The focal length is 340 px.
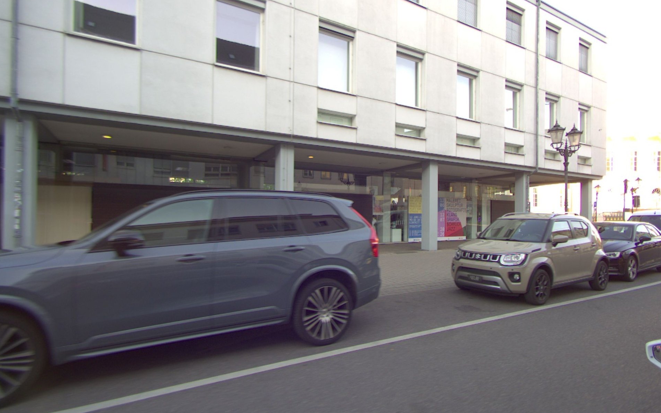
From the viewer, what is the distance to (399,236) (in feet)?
57.7

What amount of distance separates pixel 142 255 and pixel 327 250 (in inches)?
76.1

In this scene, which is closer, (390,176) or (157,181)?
(157,181)

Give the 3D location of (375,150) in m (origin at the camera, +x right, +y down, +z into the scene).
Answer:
(1.61, -1.93, 12.18)

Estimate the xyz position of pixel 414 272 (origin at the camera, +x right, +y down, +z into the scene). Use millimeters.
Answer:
(2137, 1605, 8617)

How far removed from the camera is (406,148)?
42.0ft

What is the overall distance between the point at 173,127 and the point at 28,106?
2874mm

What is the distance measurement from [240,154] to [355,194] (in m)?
5.31

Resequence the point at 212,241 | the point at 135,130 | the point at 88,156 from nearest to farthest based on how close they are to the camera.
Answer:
the point at 212,241
the point at 135,130
the point at 88,156

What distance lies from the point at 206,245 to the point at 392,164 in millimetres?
12674

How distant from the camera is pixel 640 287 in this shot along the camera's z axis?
705 cm

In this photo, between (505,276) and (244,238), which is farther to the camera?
(505,276)

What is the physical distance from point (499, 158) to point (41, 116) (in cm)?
1618

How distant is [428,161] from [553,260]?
802 centimetres

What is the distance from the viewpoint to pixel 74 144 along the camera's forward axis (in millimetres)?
10894

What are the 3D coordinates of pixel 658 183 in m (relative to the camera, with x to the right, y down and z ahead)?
(43.61, -3.00, 45.16)

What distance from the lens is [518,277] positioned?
5.76m

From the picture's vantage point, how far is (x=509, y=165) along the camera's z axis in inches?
627

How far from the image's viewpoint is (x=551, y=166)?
17554 mm

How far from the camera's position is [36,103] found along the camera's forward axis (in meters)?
7.50

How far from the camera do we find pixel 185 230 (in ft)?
16.0

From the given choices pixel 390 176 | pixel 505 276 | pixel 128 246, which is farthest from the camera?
pixel 390 176

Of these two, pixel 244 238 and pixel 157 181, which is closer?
pixel 244 238
